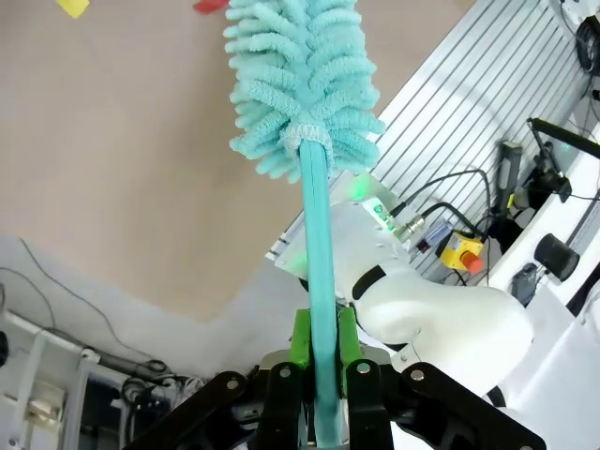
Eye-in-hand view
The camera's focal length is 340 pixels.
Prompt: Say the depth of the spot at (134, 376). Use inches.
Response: approx. 63.5 inches

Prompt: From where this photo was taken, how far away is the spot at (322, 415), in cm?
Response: approx. 11.3 centimeters

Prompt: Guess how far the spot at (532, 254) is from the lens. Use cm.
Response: approx. 68.5 centimeters

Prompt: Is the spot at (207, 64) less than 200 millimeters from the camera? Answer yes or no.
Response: no

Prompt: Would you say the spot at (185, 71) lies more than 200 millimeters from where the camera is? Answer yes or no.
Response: yes

